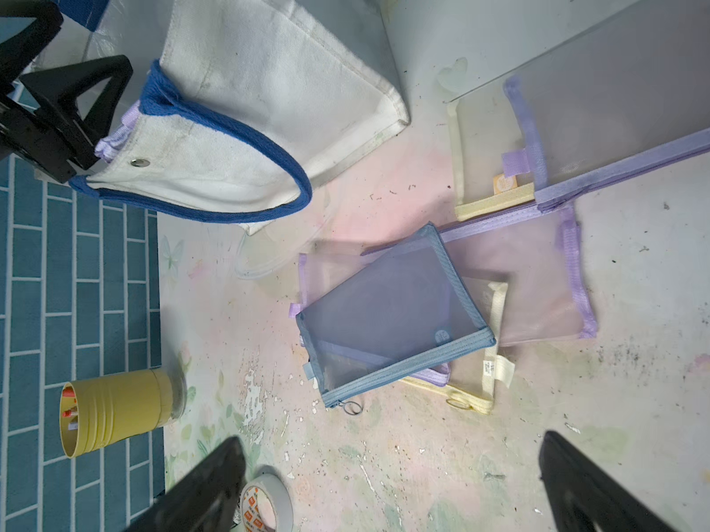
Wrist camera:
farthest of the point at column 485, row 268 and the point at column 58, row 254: The point at column 58, row 254.
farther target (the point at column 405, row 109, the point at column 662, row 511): The point at column 405, row 109.
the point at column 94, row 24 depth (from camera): 0.360 m.
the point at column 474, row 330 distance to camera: 0.266 m.
